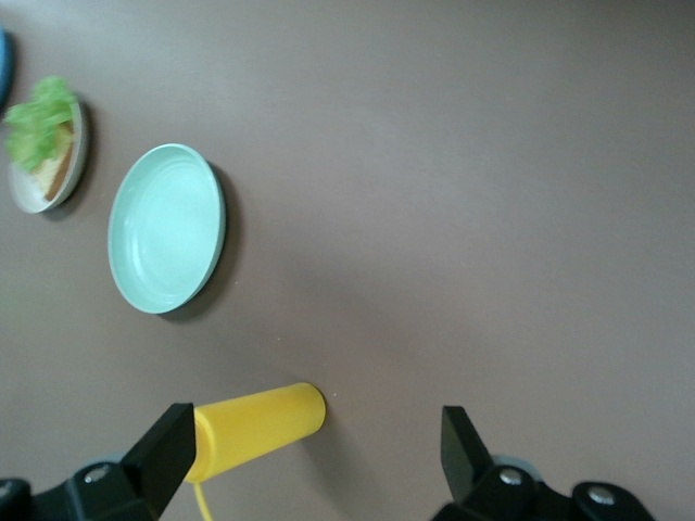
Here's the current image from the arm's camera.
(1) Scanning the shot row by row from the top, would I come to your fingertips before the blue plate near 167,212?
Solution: no
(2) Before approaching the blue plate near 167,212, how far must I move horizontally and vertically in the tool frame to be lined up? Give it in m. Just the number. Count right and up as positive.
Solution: -0.209, 0.080
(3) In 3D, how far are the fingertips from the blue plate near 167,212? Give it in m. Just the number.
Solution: 0.427
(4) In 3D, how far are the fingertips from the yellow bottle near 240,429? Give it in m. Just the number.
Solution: 0.152
